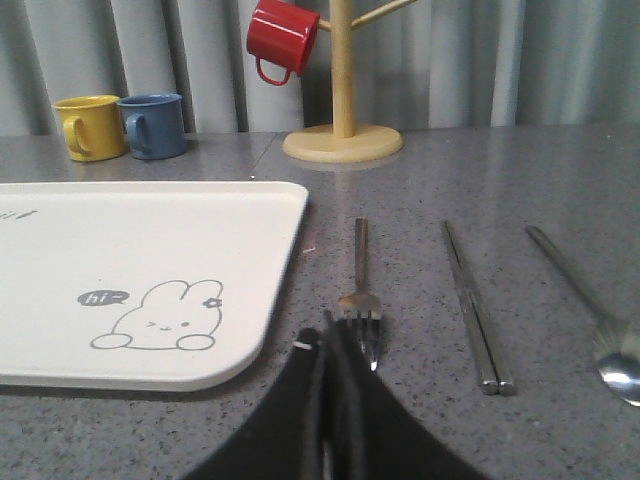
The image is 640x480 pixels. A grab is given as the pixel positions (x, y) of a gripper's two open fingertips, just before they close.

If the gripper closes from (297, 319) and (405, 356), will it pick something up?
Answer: No

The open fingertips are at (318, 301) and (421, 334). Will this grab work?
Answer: Yes

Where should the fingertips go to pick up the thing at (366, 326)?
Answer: [[328, 336], [403, 319]]

